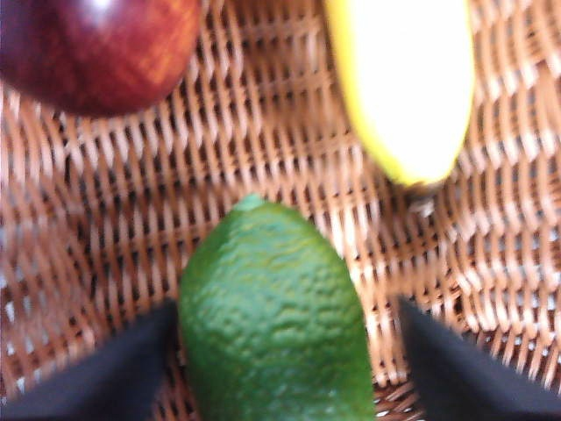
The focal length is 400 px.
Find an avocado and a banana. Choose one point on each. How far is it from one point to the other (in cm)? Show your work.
Avocado: at (273, 317), depth: about 9.6 cm
Banana: at (405, 83), depth: about 11.5 cm
Gap in the image plane: about 7.3 cm
Depth gap = 11.5 - 9.6 = 1.9 cm
Total distance = sqrt(gap in the image plane^2 + depth gap^2) = sqrt(7.3^2 + 1.9^2) = 7.5 cm
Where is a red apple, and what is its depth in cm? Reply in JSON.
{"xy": [95, 49], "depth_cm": 9.3}
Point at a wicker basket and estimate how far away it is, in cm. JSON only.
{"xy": [263, 150], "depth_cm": 14.6}
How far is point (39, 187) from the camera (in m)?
0.130
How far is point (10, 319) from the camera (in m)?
0.115
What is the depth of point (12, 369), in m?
0.112
